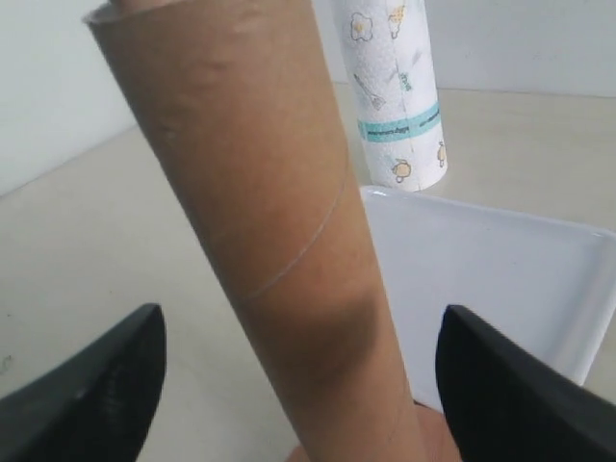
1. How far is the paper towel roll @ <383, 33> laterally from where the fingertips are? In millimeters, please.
72 mm to the right
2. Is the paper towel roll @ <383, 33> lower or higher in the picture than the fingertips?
higher
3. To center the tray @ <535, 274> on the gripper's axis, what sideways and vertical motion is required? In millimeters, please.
171 mm to the right, 94 mm down
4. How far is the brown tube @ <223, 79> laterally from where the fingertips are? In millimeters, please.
16 mm to the left
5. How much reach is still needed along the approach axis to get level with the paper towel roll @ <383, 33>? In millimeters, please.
340 mm
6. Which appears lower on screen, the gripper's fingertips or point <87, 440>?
point <87, 440>
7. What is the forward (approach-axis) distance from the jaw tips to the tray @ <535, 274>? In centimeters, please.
21 cm
